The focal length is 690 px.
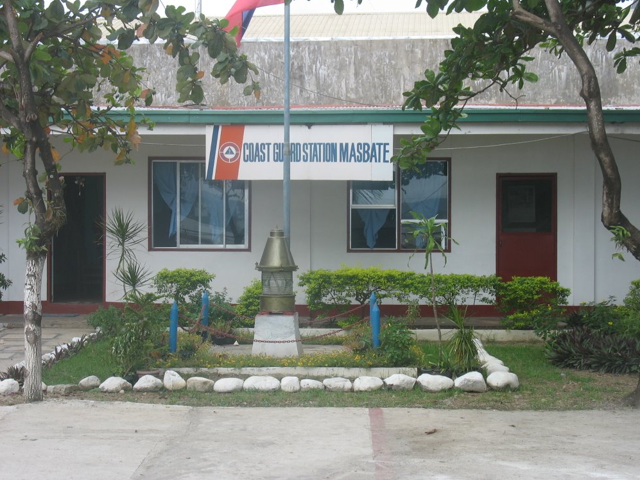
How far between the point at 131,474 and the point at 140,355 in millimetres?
3019

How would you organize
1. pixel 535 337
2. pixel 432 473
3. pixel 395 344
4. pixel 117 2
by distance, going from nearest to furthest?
1. pixel 432 473
2. pixel 117 2
3. pixel 395 344
4. pixel 535 337

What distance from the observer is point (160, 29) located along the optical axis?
6.78 meters

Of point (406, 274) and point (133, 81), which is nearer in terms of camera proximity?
point (133, 81)

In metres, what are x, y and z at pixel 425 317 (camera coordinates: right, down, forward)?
(1.86, 1.37, 12.19)

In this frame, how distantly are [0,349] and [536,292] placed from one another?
807 cm

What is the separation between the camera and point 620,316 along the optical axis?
31.0 ft

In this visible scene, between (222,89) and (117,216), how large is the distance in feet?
10.7

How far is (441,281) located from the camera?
11.1 m

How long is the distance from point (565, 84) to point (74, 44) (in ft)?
28.6

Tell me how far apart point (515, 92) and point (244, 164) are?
17.0 ft

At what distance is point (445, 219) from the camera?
1244 cm

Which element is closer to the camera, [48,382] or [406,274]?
[48,382]

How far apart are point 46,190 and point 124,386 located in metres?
2.33

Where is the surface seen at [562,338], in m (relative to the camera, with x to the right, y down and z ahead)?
(3.20, 1.30, 9.13)

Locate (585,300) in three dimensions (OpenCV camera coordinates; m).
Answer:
(4.60, 1.05, 12.01)

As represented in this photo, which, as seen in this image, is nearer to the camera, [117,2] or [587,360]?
[117,2]

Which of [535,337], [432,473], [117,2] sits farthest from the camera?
[535,337]

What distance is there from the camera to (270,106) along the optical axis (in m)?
12.7

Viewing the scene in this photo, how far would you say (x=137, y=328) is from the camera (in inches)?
318

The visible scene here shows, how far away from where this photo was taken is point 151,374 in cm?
805

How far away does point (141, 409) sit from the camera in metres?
6.90

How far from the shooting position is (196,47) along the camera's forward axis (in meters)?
6.67
